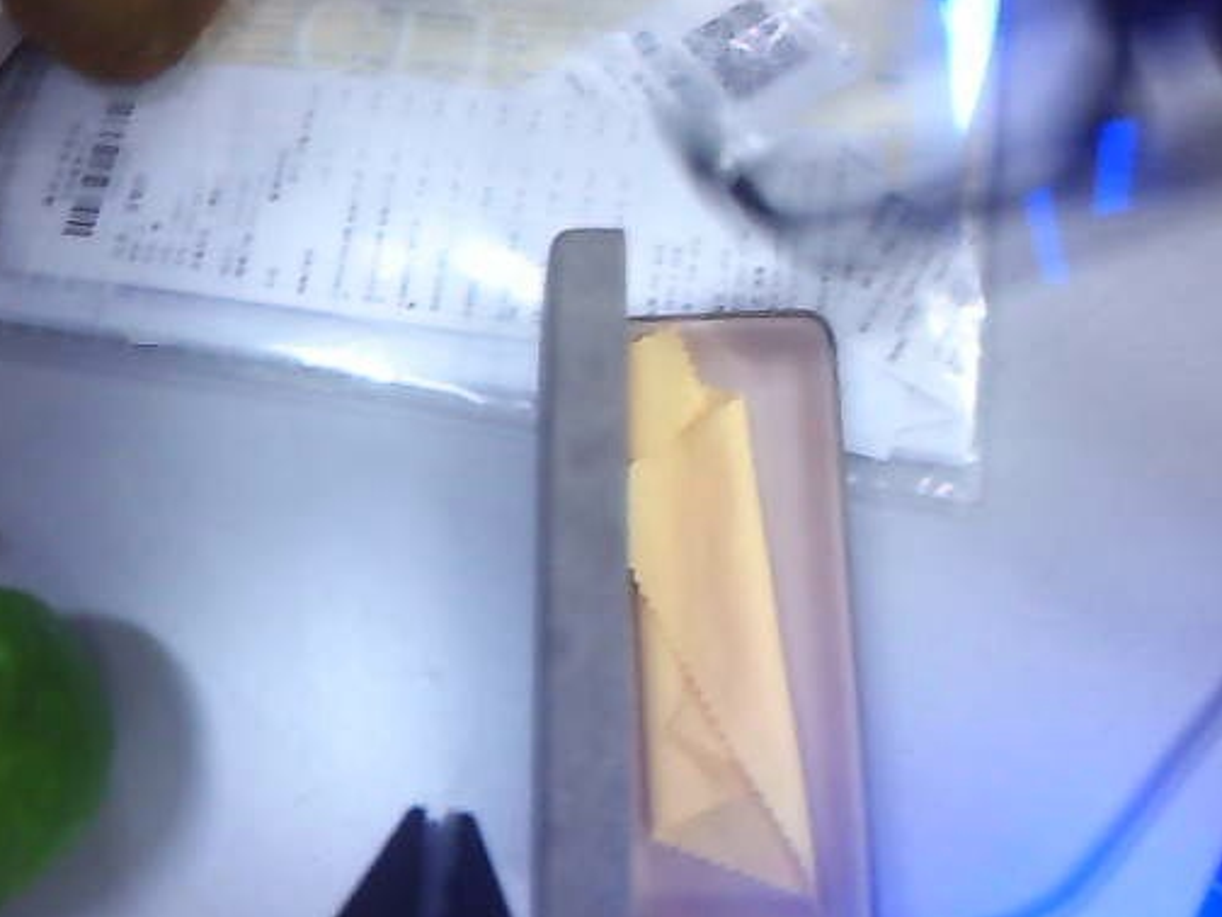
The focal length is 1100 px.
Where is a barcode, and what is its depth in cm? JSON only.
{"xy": [103, 151], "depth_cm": 35.2}
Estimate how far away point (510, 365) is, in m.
0.318
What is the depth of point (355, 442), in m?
0.319
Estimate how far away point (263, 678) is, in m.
0.300
